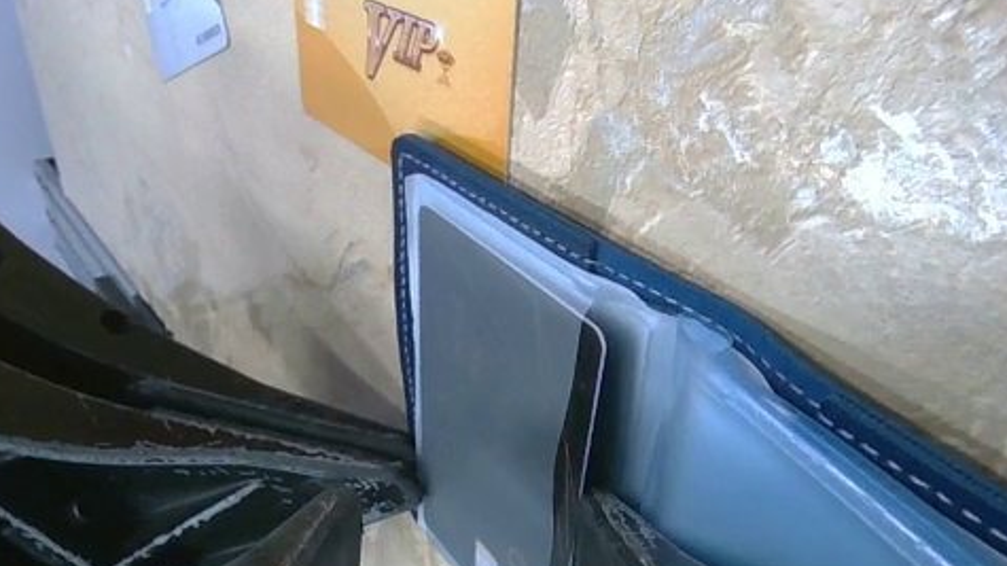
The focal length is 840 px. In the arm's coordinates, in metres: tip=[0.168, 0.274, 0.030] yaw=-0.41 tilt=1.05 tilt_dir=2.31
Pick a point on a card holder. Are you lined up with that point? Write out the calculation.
Card holder: pixel (787, 482)
Going straight down, the gripper lands at: (523, 483)
Gap right in the picture ≈ 0.052 m
Gap up in the picture ≈ 0.030 m
Picture right, in the arm's axes = (cos(yaw), sin(yaw)) = (cos(-0.41), sin(-0.41)) = (0.917, -0.399)
Picture up, in the arm's axes = (-sin(yaw), cos(yaw)) = (0.399, 0.917)
Move = gap right * picture right + gap up * picture up = 0.052 * (0.917, -0.399) + 0.030 * (0.399, 0.917) = (0.060, 0.007) m
New position = tip + move = (0.168, 0.274) + (0.060, 0.007) = (0.228, 0.281) m
Length of the move = sqrt(0.060^2 + 0.007^2) = 0.060 m
Lined up (within 0.02 m)? 0.060 >= 0.02, so no
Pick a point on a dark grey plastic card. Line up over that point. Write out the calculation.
Dark grey plastic card: pixel (509, 359)
Going straight down, the gripper lands at: (523, 483)
Gap right in the picture ≈ -0.004 m
Gap up in the picture ≈ 0.024 m
Picture right, in the arm's axes = (cos(yaw), sin(yaw)) = (cos(-0.41), sin(-0.41)) = (0.917, -0.399)
Picture up, in the arm's axes = (-sin(yaw), cos(yaw)) = (0.399, 0.917)
Move = gap right * picture right + gap up * picture up = -0.004 * (0.917, -0.399) + 0.024 * (0.399, 0.917) = (0.006, 0.024) m
New position = tip + move = (0.168, 0.274) + (0.006, 0.024) = (0.174, 0.298) m
Length of the move = sqrt(0.006^2 + 0.024^2) = 0.025 m
Lined up before the move (within 0.02 m)? 0.025 >= 0.02, so no
